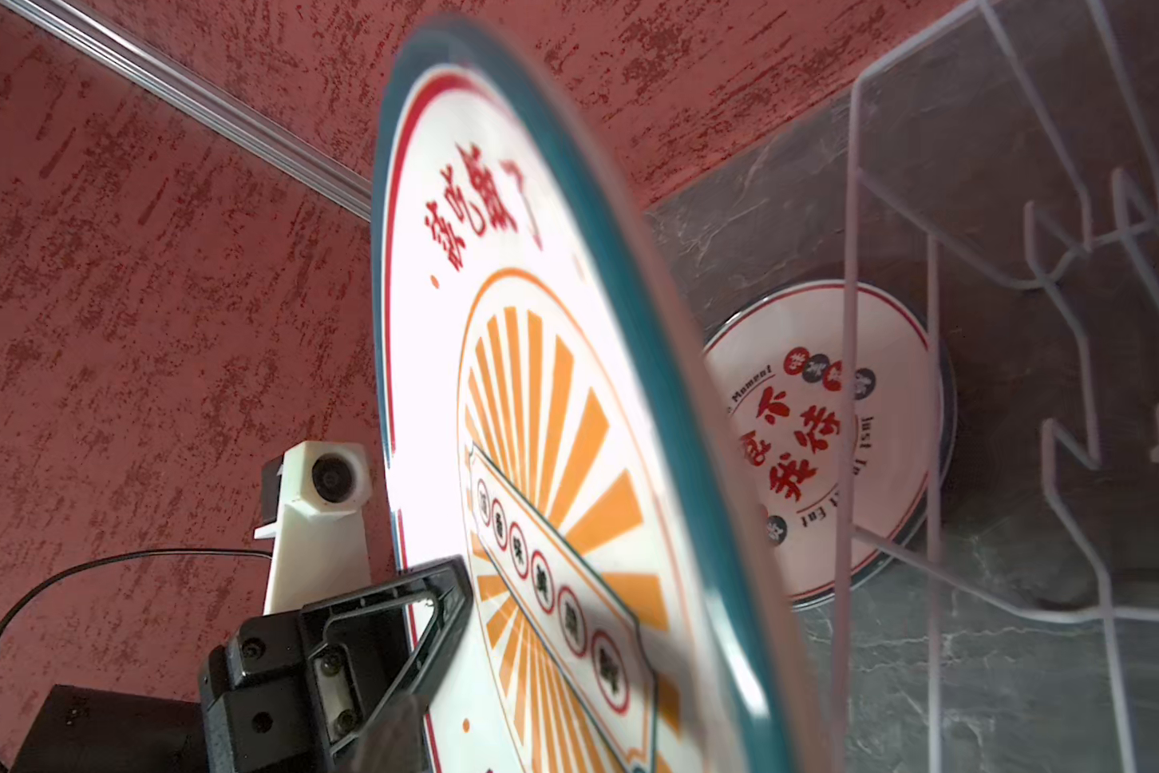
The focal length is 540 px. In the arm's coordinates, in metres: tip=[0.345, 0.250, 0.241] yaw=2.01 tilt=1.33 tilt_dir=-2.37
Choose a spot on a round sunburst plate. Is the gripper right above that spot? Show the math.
Round sunburst plate: pixel (615, 727)
Spot straight below the gripper: (611, 736)
Offset right in the picture ≈ 0.002 m
Offset up in the picture ≈ 0.001 m
Picture right, in the arm's axes = (cos(yaw), sin(yaw)) = (cos(2.01), sin(2.01)) = (-0.425, 0.905)
Picture up, in the arm's axes = (-sin(yaw), cos(yaw)) = (-0.905, -0.425)
Move = offset right × picture right + offset up × picture up = 0.002 × (-0.425, 0.905) + 0.001 × (-0.905, -0.425) = (-0.002, 0.001) m
New position = tip + move = (0.345, 0.250) + (-0.002, 0.001) = (0.343, 0.251) m
Length of the move = √((-0.002)² + 0.001²) = 0.002 m
Lined up (within 0.02 m)? 0.002 < 0.02, so yes
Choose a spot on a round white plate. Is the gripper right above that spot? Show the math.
Round white plate: pixel (775, 354)
Spot straight below the gripper: (611, 736)
Offset right in the picture ≈ -0.032 m, ignoring height (the point only appears right of the landing spot because of the viewpoint)
Offset up in the picture ≈ 0.247 m
Picture right, in the arm's axes = (cos(yaw), sin(yaw)) = (cos(2.01), sin(2.01)) = (-0.425, 0.905)
Picture up, in the arm's axes = (-sin(yaw), cos(yaw)) = (-0.905, -0.425)
Move = offset right × picture right + offset up × picture up = -0.032 × (-0.425, 0.905) + 0.247 × (-0.905, -0.425) = (-0.210, -0.134) m
New position = tip + move = (0.345, 0.250) + (-0.210, -0.134) = (0.135, 0.116) m
Length of the move = √((-0.210)² + (-0.134)²) = 0.249 m
Lined up (within 0.02 m)? 0.249 ≥ 0.02, so no
